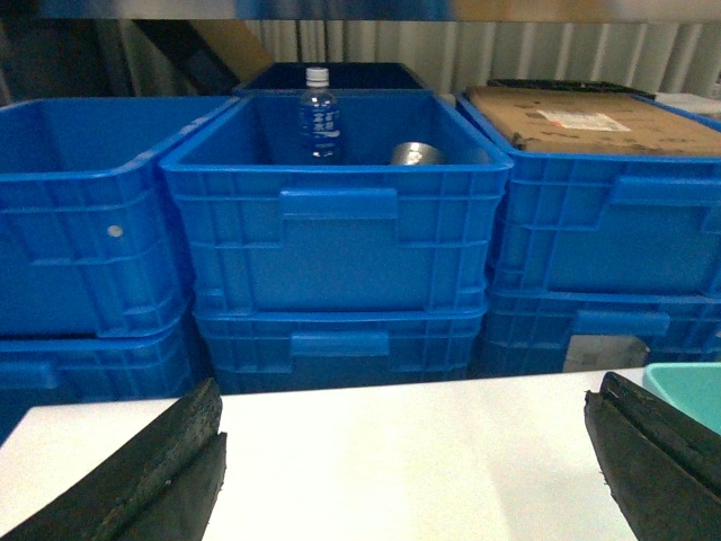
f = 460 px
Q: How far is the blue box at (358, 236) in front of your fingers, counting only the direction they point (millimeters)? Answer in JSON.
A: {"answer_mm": 317}
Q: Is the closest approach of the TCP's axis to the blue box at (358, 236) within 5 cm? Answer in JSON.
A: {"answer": false}
